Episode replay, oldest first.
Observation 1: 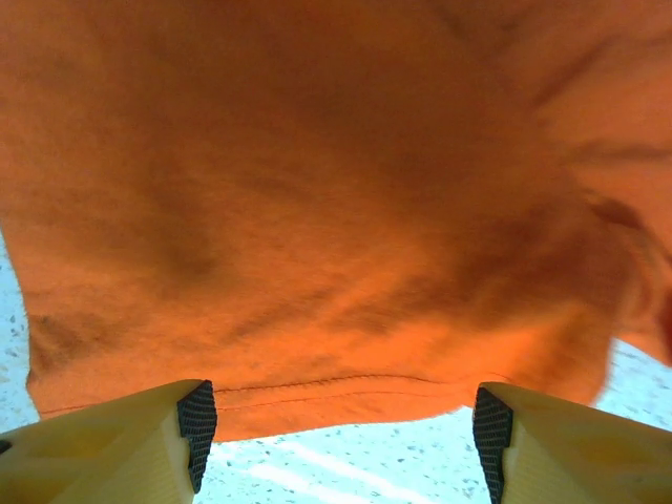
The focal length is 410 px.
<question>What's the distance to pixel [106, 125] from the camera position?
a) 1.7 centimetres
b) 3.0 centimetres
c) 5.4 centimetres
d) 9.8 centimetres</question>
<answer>d</answer>
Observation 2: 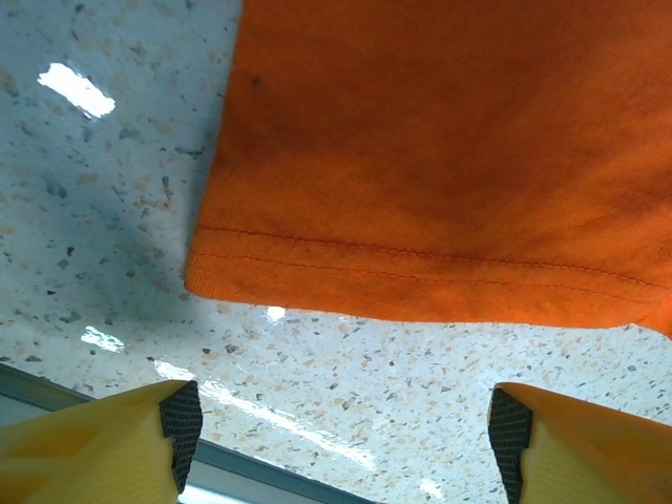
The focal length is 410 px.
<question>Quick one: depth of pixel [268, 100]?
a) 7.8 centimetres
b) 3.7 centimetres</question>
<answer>a</answer>
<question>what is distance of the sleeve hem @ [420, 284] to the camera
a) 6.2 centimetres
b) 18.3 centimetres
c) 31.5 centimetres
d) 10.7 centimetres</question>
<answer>d</answer>
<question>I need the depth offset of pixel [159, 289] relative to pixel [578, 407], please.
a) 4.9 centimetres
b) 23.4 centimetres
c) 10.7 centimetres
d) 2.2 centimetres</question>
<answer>d</answer>
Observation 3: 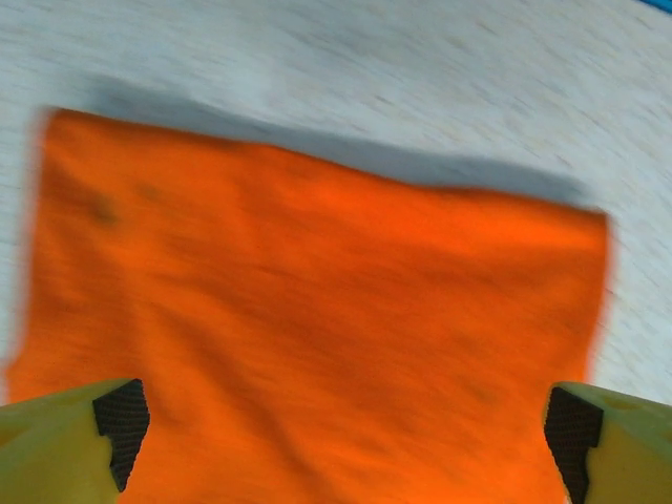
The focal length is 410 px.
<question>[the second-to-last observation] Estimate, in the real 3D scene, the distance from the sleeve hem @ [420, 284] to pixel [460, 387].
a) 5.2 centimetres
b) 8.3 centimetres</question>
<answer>a</answer>
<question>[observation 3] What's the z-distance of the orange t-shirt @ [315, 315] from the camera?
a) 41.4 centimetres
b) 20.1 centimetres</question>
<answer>b</answer>
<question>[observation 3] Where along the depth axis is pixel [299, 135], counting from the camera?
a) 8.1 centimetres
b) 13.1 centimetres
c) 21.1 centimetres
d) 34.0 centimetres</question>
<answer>c</answer>
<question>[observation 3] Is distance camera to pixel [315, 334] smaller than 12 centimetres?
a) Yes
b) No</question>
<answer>b</answer>
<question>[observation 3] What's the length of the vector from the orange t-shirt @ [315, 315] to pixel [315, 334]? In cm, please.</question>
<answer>1.0 centimetres</answer>
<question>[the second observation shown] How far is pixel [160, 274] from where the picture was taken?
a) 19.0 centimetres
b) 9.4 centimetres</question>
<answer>b</answer>
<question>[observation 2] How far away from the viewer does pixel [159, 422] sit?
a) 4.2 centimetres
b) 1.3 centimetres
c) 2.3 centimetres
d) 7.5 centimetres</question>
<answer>d</answer>
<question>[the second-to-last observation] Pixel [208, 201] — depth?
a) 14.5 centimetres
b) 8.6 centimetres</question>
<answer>b</answer>
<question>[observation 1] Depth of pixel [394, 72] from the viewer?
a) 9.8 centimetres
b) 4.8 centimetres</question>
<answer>a</answer>
